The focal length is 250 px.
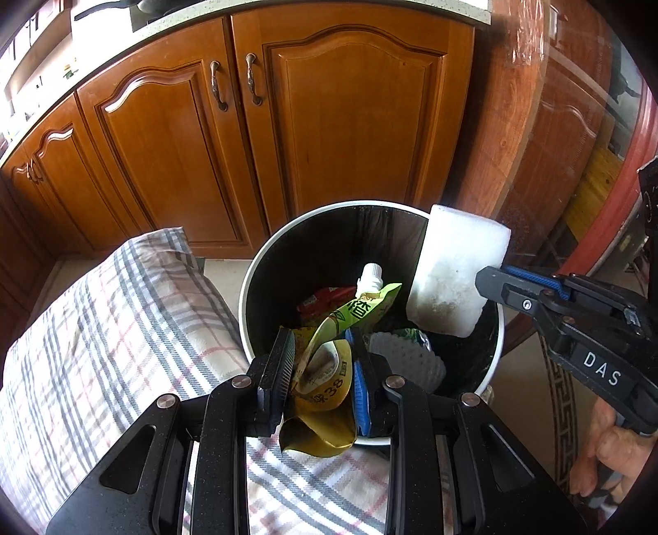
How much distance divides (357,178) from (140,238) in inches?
17.99

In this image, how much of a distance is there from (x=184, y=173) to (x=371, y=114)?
17.78 inches

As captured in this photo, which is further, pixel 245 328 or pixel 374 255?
pixel 374 255

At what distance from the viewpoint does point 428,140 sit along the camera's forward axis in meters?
0.45

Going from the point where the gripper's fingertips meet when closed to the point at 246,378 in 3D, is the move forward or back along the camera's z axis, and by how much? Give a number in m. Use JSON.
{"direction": "back", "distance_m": 0.053}

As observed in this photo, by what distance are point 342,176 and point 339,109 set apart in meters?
0.16

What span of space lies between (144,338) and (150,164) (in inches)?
21.43

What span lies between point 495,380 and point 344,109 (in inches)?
31.51

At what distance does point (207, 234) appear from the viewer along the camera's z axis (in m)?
0.70

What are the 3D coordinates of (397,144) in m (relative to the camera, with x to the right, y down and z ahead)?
(0.169, -0.265, 0.468)

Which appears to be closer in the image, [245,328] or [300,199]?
[245,328]

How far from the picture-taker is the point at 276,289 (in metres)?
0.22

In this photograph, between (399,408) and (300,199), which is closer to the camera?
(399,408)

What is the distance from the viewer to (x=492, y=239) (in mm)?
119

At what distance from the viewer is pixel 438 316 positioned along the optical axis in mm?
146

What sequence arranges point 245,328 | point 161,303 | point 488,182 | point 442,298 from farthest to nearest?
point 488,182 > point 161,303 > point 245,328 > point 442,298

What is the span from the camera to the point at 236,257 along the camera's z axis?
2.560ft

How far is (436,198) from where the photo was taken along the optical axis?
56.3cm

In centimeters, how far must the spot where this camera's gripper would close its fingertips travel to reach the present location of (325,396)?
4.5

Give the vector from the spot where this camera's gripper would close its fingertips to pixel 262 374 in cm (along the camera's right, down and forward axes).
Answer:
(-1.9, 0.2, -4.8)

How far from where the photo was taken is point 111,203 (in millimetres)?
592

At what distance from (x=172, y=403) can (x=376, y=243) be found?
239mm

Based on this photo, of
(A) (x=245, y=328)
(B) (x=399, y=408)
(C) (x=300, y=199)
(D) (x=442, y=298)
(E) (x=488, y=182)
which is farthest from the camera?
(C) (x=300, y=199)

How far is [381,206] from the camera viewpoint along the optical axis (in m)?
0.23

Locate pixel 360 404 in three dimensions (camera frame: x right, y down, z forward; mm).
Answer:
(15, 44, 76)

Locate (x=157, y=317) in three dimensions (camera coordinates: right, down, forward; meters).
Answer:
(-0.132, 0.038, 0.178)

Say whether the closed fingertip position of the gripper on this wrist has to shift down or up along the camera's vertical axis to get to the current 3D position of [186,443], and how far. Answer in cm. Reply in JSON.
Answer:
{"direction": "down", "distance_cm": 1.9}
